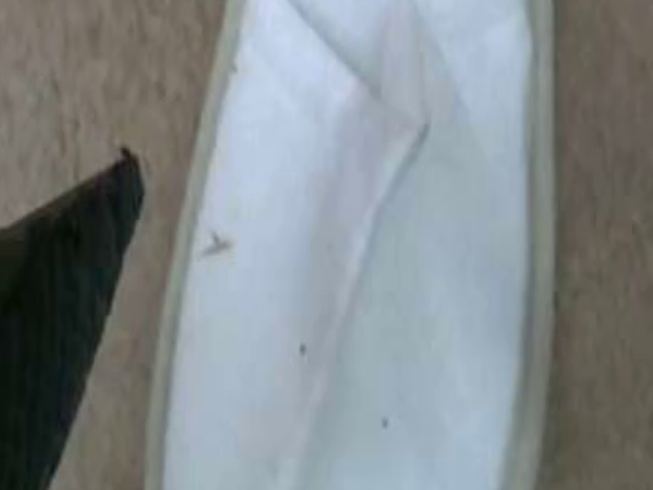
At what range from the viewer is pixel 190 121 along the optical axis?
0.758ft

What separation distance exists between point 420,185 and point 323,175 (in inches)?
1.03

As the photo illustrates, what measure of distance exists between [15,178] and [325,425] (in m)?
0.127

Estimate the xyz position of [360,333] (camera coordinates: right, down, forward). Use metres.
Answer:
(0.009, 0.018, 0.192)

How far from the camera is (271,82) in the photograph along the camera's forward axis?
0.646ft

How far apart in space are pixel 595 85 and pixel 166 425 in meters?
0.142

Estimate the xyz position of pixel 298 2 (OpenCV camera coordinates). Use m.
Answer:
(-0.008, -0.050, 0.195)

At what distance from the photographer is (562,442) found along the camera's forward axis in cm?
20.3

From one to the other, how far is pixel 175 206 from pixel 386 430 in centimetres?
8.7

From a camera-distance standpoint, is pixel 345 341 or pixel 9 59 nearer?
pixel 345 341

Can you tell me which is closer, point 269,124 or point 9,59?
point 269,124

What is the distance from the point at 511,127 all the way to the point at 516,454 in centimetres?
7.0

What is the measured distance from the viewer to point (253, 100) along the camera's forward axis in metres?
0.198

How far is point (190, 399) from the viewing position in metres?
0.202

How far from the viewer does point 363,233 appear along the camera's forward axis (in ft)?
0.629

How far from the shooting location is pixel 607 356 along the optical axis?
0.200 m

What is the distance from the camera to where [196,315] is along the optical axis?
0.202 meters

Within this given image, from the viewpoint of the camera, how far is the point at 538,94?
201mm

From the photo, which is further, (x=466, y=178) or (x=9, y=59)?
(x=9, y=59)

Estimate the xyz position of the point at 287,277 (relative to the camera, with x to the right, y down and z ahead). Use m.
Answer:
(-0.010, 0.006, 0.196)

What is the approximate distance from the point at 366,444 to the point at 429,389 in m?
0.020
